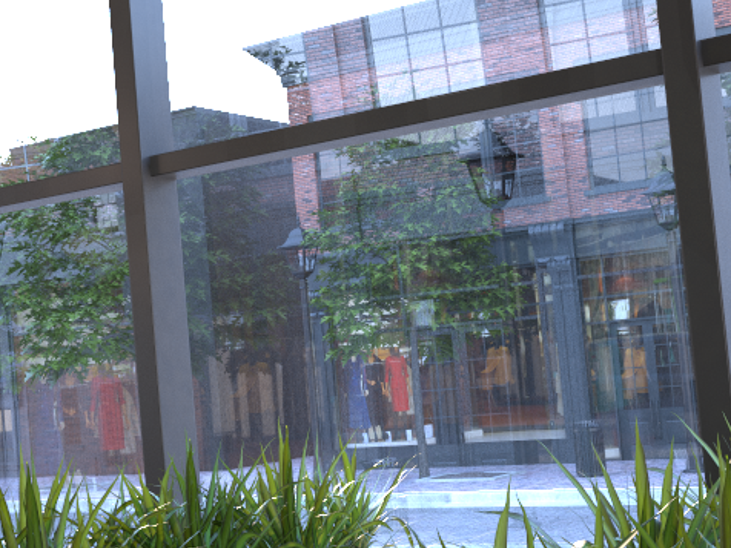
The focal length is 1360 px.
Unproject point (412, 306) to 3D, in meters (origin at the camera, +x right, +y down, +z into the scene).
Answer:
(0.69, 0.49, 20.50)

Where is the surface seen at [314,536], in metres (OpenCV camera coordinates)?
(-0.14, 0.71, 3.69)

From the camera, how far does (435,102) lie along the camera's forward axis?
4.42 meters

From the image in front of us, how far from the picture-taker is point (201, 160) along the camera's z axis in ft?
16.1

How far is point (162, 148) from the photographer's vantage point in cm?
511

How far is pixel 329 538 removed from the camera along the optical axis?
3.79 m

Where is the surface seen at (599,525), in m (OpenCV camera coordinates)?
(0.45, 0.49, 2.70)

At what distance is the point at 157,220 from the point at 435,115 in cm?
122

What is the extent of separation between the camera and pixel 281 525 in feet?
12.1

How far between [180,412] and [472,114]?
5.21ft

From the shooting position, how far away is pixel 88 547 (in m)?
3.15

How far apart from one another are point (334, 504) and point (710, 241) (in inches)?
54.8

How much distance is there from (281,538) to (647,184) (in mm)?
18758

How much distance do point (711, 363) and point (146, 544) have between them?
1.66 meters

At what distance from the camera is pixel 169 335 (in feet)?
16.5

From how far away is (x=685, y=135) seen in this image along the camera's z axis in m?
3.95

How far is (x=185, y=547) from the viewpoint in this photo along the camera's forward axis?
332cm

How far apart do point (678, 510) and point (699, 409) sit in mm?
1106
